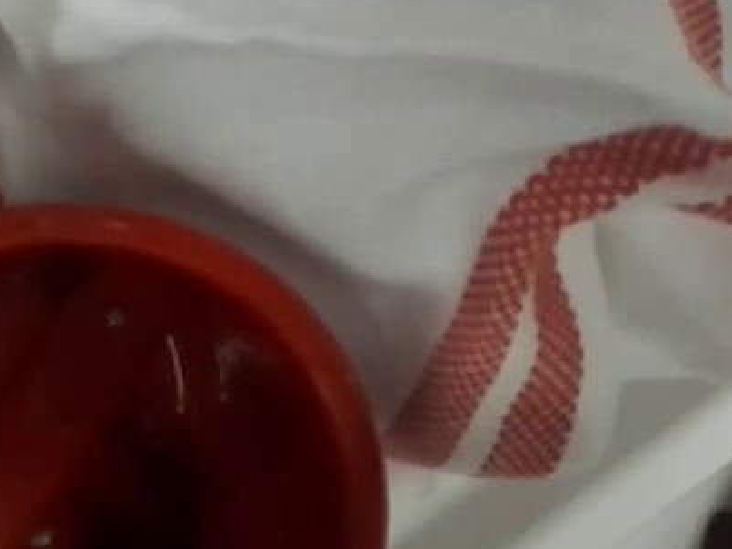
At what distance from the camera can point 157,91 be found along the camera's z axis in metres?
0.155

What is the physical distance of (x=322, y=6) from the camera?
5.49 inches

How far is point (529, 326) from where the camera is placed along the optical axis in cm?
17.8

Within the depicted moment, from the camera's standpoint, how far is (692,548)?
30.0 centimetres

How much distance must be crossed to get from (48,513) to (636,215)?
3.56 inches

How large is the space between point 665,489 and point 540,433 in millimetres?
80

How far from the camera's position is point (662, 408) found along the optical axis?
0.270 metres

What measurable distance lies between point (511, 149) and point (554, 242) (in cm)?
1.8

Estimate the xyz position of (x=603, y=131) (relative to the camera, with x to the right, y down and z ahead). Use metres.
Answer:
(0.024, -0.015, 0.153)

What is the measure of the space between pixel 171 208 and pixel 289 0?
0.234 feet

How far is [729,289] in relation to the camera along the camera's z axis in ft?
0.610

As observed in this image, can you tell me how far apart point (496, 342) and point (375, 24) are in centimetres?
5.3

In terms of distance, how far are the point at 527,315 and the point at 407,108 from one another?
1.41 inches

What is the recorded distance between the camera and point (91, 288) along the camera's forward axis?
0.209 metres

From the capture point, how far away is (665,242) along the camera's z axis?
18.5cm

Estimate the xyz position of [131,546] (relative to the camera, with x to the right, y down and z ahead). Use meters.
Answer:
(-0.040, 0.047, 0.227)

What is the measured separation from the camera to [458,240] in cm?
17.3

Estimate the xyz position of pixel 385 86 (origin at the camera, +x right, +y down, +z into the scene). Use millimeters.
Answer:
(2, -20, 148)
